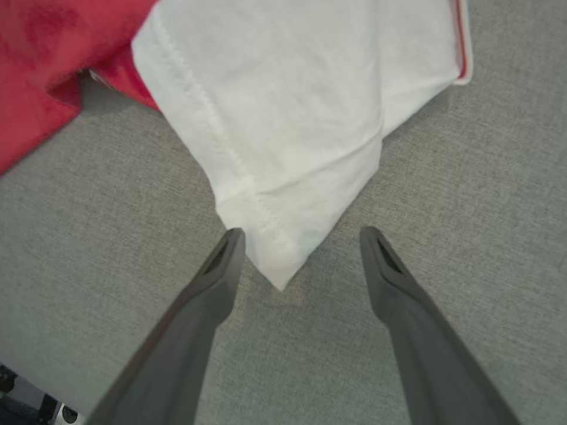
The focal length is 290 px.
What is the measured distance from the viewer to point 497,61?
13.2 cm

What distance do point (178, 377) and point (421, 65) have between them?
0.126 meters

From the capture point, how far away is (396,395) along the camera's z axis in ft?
0.443

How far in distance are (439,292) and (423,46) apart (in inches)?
4.10

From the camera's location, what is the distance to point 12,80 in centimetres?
15.3

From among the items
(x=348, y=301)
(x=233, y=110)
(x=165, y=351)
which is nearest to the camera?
(x=165, y=351)

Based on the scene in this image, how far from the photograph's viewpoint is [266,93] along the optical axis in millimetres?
105

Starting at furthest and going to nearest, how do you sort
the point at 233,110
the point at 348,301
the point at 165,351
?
the point at 348,301, the point at 233,110, the point at 165,351

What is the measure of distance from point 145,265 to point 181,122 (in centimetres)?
8.2

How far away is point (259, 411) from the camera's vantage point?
5.75 inches

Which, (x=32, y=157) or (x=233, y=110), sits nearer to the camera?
(x=233, y=110)

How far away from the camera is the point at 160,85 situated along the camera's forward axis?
10.1 centimetres

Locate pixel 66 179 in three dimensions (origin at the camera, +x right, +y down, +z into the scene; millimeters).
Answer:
(-120, -18, 159)

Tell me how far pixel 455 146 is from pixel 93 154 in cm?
18.5

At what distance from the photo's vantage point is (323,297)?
13.9 centimetres

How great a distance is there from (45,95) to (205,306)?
0.512 feet

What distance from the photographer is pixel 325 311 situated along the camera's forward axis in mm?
139

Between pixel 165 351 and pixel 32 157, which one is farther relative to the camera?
pixel 32 157

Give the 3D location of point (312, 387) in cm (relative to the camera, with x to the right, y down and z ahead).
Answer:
(1.4, 8.6, 14.1)

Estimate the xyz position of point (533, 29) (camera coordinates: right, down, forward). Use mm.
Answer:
(121, -89, 131)

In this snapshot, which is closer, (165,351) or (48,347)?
(165,351)

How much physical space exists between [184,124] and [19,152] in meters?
0.124

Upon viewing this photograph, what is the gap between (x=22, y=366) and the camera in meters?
0.161
